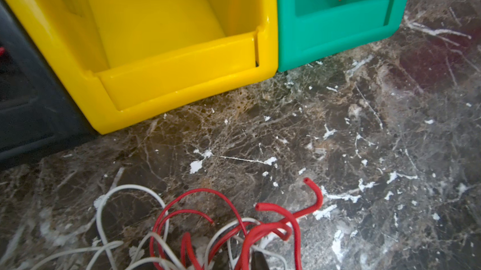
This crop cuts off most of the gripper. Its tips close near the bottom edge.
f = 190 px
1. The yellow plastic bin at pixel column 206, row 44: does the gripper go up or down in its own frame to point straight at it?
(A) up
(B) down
(A)
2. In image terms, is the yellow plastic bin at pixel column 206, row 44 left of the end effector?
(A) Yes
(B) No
(A)
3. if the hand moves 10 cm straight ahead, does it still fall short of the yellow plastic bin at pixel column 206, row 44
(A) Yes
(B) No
(B)
